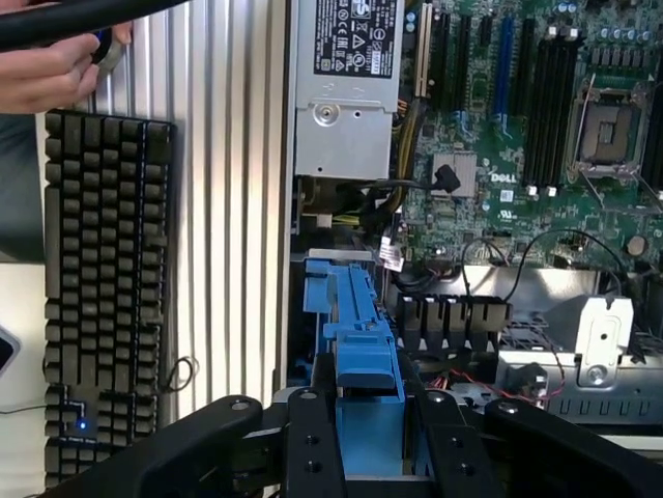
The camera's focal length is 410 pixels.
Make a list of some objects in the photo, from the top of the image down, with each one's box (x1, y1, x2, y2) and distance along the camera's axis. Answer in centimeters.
- green motherboard: [402, 0, 663, 268], 40.8 cm
- silver power supply: [295, 0, 404, 179], 25.9 cm
- black RAM slot: [430, 12, 451, 111], 39.8 cm
- black RAM slot: [452, 16, 471, 111], 39.1 cm
- black RAM slot: [511, 19, 536, 116], 40.2 cm
- black RAM slot: [522, 40, 550, 186], 40.4 cm
- black RAM slot: [547, 42, 579, 189], 39.5 cm
- black keyboard: [45, 111, 174, 488], 40.7 cm
- silver metal bracket: [579, 164, 663, 215], 41.3 cm
- black cable connector: [433, 164, 461, 194], 35.9 cm
- silver metal bracket: [546, 296, 633, 388], 36.6 cm

